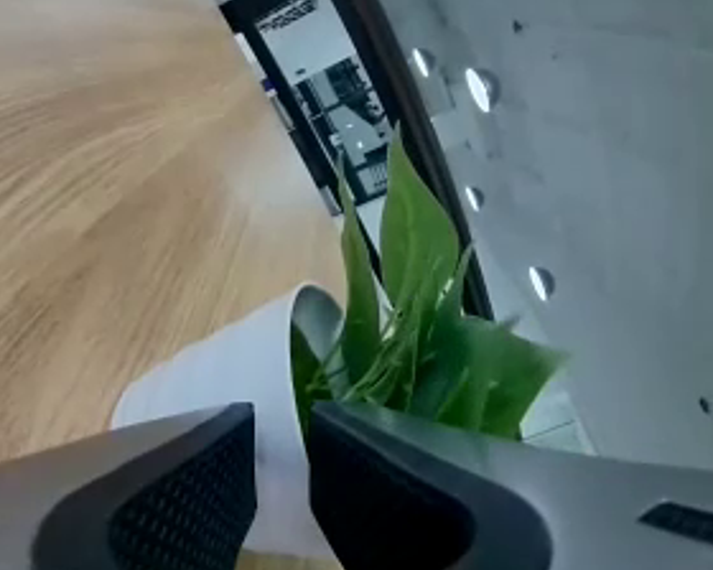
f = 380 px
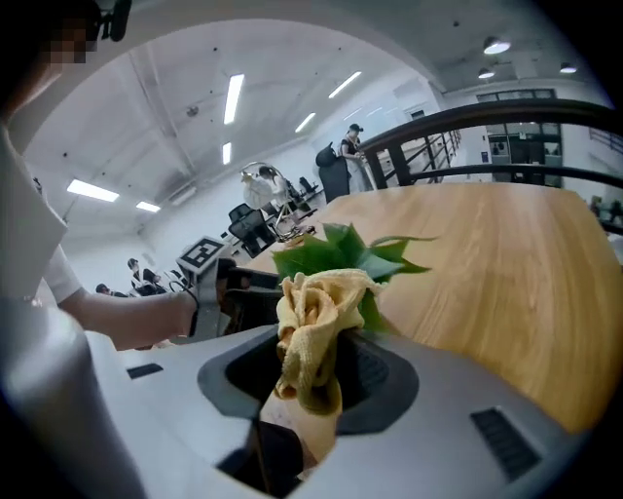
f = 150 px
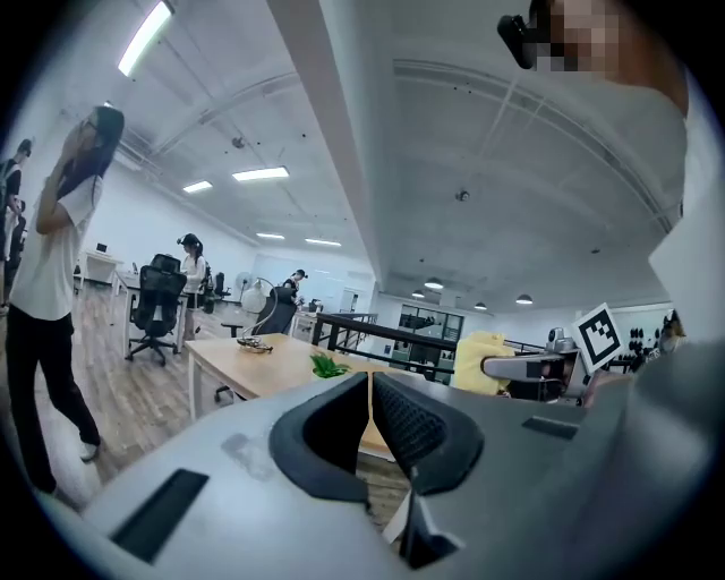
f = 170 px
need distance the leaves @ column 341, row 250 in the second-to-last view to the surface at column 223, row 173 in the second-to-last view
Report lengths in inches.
233.9in
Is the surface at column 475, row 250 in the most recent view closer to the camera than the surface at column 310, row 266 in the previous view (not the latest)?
no
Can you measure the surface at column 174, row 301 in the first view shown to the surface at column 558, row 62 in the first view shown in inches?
201.8in
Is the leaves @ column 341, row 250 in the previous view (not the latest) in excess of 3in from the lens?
yes
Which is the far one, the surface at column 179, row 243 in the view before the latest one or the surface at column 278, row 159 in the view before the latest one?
the surface at column 278, row 159 in the view before the latest one
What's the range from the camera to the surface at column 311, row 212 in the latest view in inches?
185.0in
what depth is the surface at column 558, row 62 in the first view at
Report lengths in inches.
153.7in
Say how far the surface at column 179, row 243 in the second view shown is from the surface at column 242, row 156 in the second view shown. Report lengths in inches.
149.5in
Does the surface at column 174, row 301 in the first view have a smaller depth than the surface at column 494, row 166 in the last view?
yes
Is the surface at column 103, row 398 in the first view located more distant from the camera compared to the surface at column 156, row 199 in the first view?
no
